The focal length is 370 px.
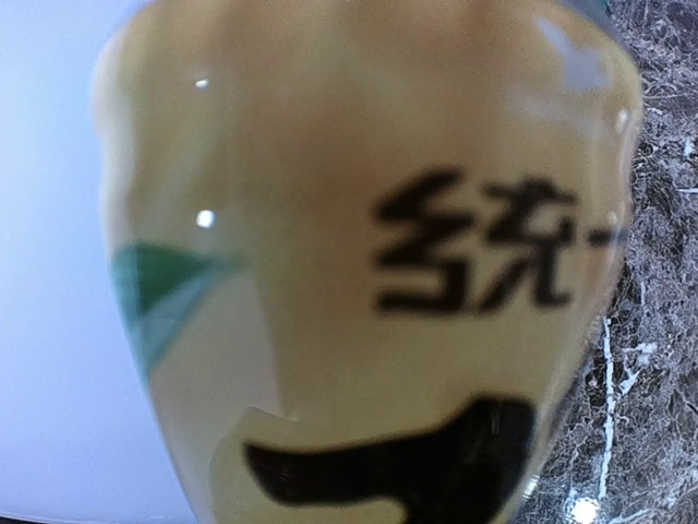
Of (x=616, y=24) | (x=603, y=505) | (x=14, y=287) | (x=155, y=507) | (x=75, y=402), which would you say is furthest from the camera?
(x=155, y=507)

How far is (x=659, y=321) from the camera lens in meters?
0.20

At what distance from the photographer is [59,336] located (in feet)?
1.40

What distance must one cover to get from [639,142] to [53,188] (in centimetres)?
67.6

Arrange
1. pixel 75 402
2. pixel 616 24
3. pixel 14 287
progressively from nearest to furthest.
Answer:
pixel 616 24
pixel 14 287
pixel 75 402

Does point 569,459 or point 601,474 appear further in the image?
point 569,459

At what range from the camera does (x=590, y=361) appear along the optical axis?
239 mm

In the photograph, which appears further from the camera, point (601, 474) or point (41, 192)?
point (41, 192)

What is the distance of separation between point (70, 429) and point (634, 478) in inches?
26.96

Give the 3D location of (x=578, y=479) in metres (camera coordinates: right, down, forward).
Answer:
(0.185, 0.168, 0.215)

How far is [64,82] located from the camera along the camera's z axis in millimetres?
397

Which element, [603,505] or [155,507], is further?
[155,507]

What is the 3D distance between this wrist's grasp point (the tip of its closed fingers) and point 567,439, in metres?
0.24

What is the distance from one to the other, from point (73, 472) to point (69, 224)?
393 millimetres

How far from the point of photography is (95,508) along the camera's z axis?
1.462 ft

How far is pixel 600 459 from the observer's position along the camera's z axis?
0.21 m

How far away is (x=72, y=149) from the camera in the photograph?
421mm

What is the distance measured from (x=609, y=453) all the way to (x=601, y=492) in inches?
1.26

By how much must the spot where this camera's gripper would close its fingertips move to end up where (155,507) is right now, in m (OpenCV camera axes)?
(-0.330, 0.378, 0.418)

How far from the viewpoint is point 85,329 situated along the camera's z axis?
1.480 feet

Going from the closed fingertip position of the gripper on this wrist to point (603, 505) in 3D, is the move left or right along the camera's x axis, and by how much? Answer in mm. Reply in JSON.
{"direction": "right", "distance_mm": 196}

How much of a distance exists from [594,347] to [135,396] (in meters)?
0.59

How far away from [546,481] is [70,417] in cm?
61.4

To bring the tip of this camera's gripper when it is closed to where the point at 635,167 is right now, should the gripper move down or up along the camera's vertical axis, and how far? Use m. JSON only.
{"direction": "up", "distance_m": 0.133}

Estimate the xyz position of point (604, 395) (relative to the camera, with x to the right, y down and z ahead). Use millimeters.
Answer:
(200, 100, 222)

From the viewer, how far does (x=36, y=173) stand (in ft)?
1.29

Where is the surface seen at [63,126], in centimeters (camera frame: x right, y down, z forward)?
(-39.4, -19.5, 40.8)
